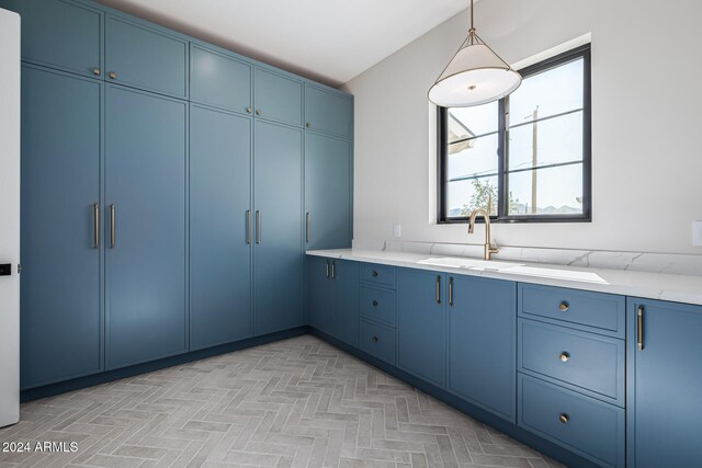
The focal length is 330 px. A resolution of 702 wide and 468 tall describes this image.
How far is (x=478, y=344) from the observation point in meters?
1.93

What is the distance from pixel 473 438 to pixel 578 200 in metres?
1.60

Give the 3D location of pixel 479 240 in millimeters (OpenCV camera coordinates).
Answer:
(1008, 51, 2609)

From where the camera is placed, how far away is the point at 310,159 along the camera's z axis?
3.53 meters

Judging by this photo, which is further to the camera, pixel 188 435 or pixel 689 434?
pixel 188 435

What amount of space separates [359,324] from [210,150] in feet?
6.46

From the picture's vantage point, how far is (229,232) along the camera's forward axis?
3.00 meters

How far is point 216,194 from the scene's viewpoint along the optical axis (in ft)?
9.55

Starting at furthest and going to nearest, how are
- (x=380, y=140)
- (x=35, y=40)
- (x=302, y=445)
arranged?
(x=380, y=140)
(x=35, y=40)
(x=302, y=445)

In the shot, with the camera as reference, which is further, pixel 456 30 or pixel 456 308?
pixel 456 30

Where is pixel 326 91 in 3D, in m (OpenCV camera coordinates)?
(-0.27, -1.56, 3.65)

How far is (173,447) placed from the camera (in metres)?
1.74

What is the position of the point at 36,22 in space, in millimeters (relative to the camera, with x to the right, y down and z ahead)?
(-2027, -1366, 2152)

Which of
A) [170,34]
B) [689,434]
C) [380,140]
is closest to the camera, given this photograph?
[689,434]

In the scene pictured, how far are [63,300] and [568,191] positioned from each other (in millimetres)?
3465

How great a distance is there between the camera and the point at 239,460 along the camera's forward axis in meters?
1.65

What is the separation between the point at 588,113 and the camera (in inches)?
81.9

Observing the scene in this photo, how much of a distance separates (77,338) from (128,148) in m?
1.39

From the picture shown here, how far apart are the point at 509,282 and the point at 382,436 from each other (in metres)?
1.10

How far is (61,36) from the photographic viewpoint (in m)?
2.23

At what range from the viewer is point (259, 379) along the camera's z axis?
253cm

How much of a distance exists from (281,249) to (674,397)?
2.86 meters

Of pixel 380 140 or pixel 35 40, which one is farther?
pixel 380 140
